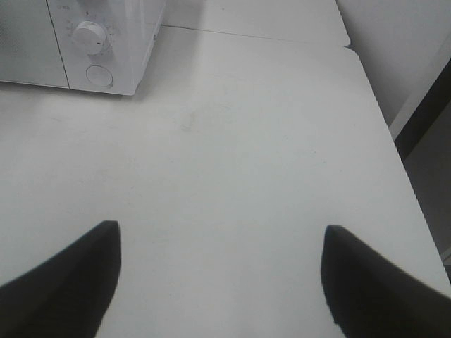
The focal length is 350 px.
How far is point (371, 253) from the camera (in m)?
0.10
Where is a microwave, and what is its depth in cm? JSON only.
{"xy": [82, 45], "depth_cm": 43.8}
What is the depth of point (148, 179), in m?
0.43
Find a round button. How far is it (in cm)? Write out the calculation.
Location: (99, 75)
Endpoints: (87, 76), (112, 76)
Apparent size = 112 − 87 = 25 px
Actual size ≈ 3.5 cm
Distance from the camera = focal length × actual size ÷ apparent size = 350 × 3.5 ÷ 25 = 49.0 cm
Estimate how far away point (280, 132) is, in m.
0.51
